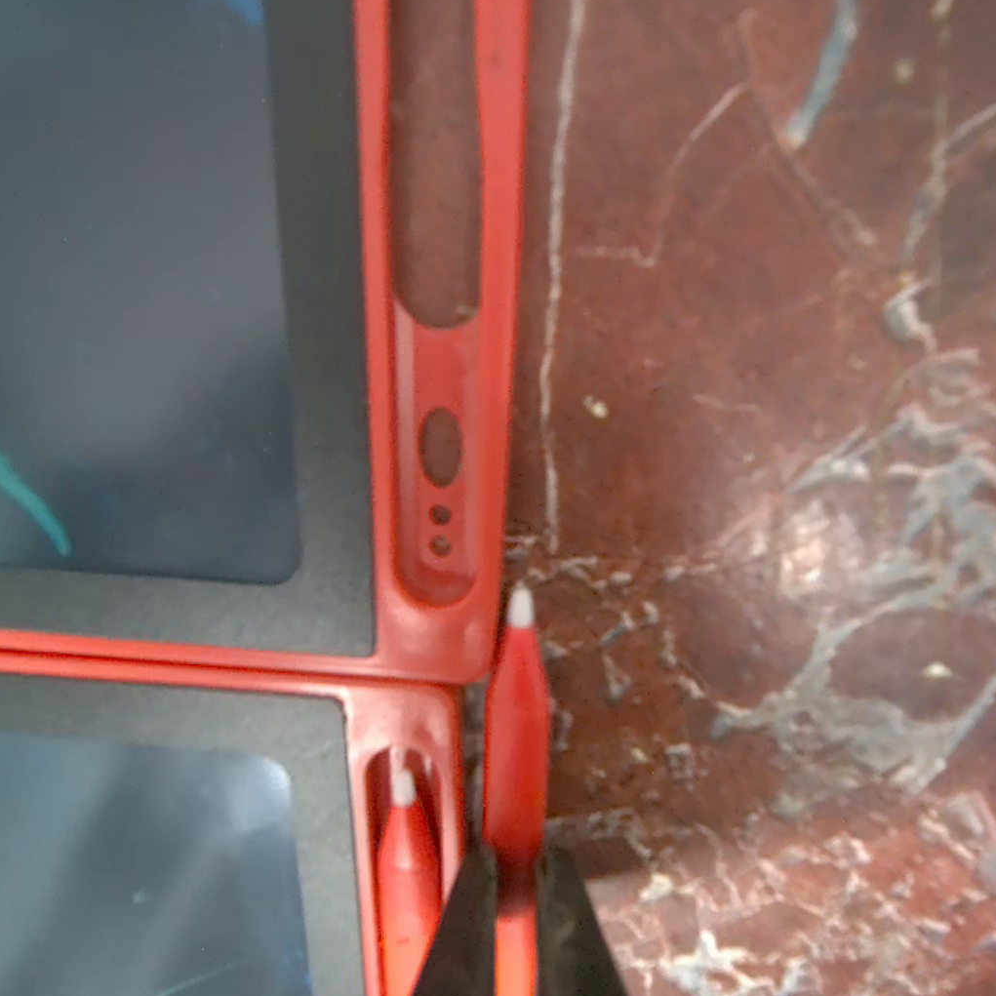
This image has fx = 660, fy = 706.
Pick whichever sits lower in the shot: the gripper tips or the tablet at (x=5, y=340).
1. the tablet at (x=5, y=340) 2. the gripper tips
2
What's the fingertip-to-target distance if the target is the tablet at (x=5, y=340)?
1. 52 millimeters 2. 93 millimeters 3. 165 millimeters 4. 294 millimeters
2
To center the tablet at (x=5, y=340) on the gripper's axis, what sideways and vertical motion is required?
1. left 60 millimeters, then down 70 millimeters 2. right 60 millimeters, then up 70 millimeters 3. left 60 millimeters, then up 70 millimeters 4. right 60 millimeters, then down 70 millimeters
3
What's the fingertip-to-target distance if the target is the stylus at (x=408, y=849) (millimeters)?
16 millimeters
